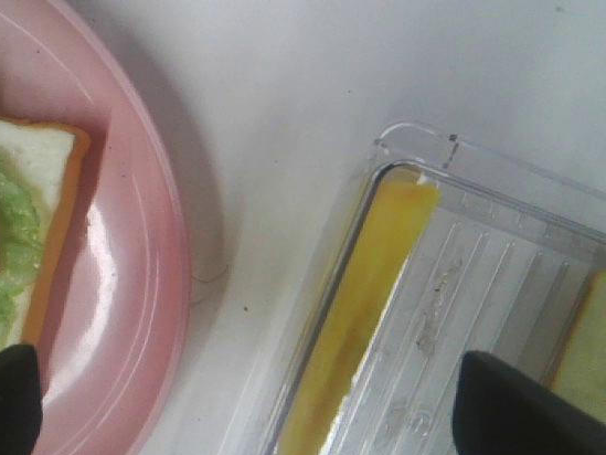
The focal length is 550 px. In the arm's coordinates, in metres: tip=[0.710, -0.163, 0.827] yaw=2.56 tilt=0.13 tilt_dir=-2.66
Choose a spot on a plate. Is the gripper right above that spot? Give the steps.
Plate: pixel (8, 57)
Spot straight below the gripper: (234, 274)
Error right in the picture ≈ -0.072 m
Error up in the picture ≈ 0.073 m
Picture right, in the arm's axes = (cos(yaw), sin(yaw)) = (cos(2.56), sin(2.56)) = (-0.836, 0.549)
Picture up, in the arm's axes = (-sin(yaw), cos(yaw)) = (-0.549, -0.836)
Move = error right · picture right + error up · picture up = -0.072 · (-0.836, 0.549) + 0.073 · (-0.549, -0.836) = (0.020, -0.101) m
New position = tip + move = (0.710, -0.163) + (0.020, -0.101) = (0.730, -0.264) m
Length of the move = √(0.020² + (-0.101)²) = 0.103 m
Lined up (within 0.02 m)? 0.103 ≥ 0.02, so no
